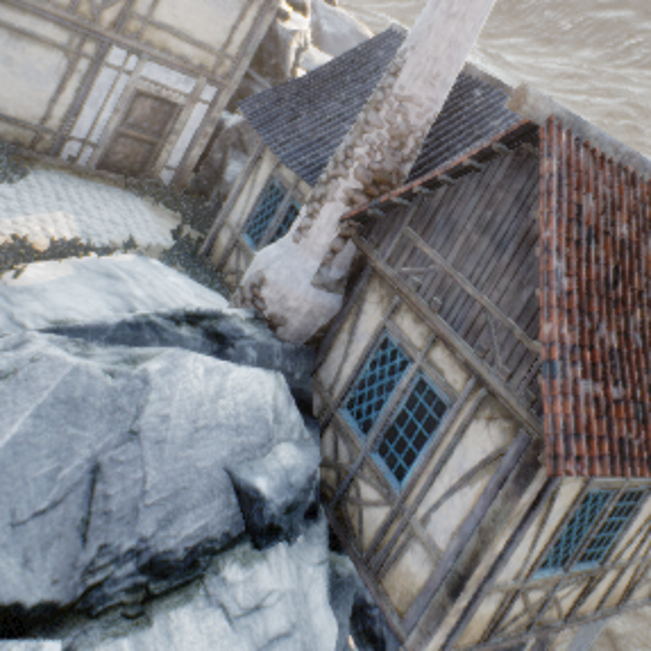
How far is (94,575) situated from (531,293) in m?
4.97

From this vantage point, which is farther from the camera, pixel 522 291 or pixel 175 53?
pixel 175 53

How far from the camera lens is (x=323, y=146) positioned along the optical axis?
12797 millimetres

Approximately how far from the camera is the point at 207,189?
18.5m

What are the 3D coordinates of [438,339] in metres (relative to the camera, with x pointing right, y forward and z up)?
(1.44, 9.18, -0.12)

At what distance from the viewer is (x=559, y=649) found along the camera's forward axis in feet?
81.1

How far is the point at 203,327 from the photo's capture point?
993 centimetres

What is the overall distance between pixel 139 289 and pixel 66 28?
6162 millimetres

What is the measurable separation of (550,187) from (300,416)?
4545 millimetres

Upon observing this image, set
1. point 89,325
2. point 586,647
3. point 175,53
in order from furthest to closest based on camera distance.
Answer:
point 175,53 > point 586,647 > point 89,325

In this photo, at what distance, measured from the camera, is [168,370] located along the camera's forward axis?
28.2 ft

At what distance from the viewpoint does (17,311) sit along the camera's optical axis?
399 inches

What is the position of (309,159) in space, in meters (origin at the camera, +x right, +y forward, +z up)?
(-0.27, 12.60, 2.94)

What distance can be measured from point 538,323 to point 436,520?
2618 millimetres

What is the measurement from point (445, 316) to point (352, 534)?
3.01 m

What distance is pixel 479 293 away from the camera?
8.51 meters

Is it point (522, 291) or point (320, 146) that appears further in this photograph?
point (320, 146)

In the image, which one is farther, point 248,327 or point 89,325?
point 248,327

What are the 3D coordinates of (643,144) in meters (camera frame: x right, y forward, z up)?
(30.08, 63.55, 16.99)

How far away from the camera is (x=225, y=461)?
29.0 feet

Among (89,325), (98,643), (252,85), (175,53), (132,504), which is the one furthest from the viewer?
(252,85)

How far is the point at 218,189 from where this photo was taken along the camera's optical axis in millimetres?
17808

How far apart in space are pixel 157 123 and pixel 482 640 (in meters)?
12.3
